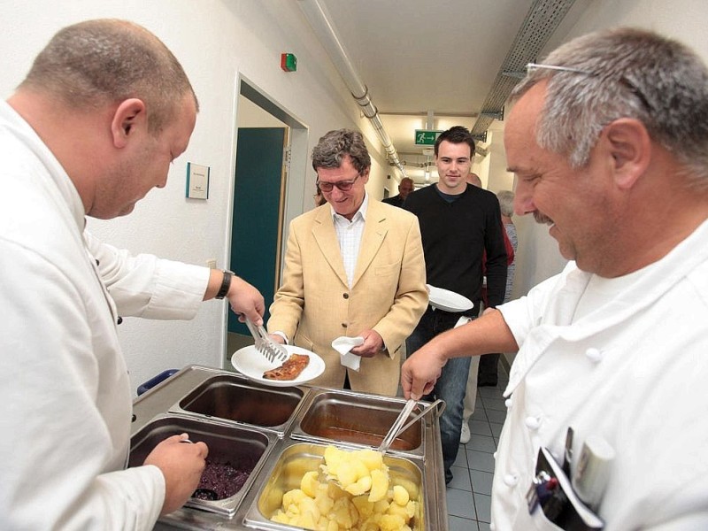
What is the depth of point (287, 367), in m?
1.396
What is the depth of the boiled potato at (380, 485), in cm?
92.1
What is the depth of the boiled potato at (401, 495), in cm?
98.6
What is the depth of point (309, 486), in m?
0.997
